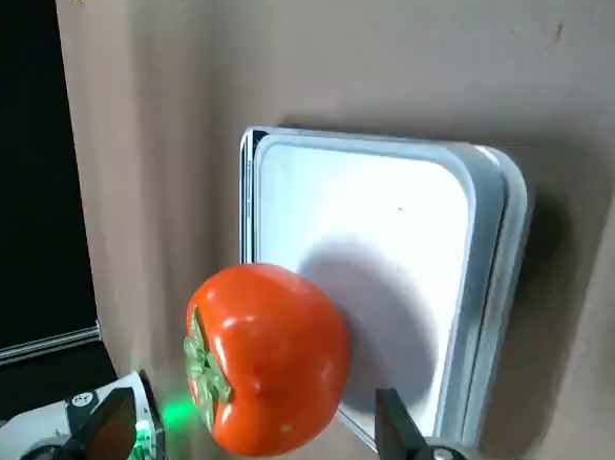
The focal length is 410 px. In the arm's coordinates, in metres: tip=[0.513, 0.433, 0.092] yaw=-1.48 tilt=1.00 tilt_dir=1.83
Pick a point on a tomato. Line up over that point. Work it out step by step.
Tomato: at (268, 357)
Going straight down, the gripper lands at: (290, 380)
Error right in the image ~ -0.005 m
Error up in the image ~ 0.010 m
Image right, in the arm's axes = (cos(yaw), sin(yaw)) = (cos(-1.48), sin(-1.48)) = (0.091, -0.996)
Image up, in the arm's axes = (-sin(yaw), cos(yaw)) = (0.996, 0.091)
Move = error right * image right + error up * image up = -0.005 * (0.091, -0.996) + 0.010 * (0.996, 0.091) = (0.010, 0.006) m
Target = tip + move = (0.513, 0.433) + (0.010, 0.006) = (0.523, 0.439) m
Length of the move = sqrt(0.010**2 + 0.006**2) = 0.012 m
Lined up before moving (within 0.02 m)? 0.012 < 0.02, so yes
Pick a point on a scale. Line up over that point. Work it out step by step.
Scale: at (383, 238)
Going straight down, the gripper lands at: (290, 380)
Error right in the image ~ 0.003 m
Error up in the image ~ 0.053 m
Image right, in the arm's axes = (cos(yaw), sin(yaw)) = (cos(-1.48), sin(-1.48)) = (0.091, -0.996)
Image up, in the arm's axes = (-sin(yaw), cos(yaw)) = (0.996, 0.091)
Move = error right * image right + error up * image up = 0.003 * (0.091, -0.996) + 0.053 * (0.996, 0.091) = (0.053, 0.002) m
Target = tip + move = (0.513, 0.433) + (0.053, 0.002) = (0.566, 0.435) m
Length of the move = sqrt(0.053**2 + 0.002**2) = 0.053 m
Lined up before moving (within 0.02 m)? 0.053 >= 0.02, so no
